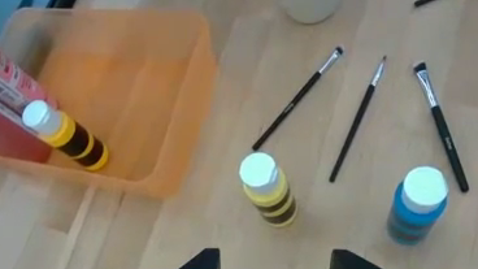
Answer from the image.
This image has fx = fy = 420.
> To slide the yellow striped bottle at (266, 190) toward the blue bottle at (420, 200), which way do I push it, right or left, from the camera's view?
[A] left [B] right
B
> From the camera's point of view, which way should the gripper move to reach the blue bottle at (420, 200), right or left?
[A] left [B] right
B
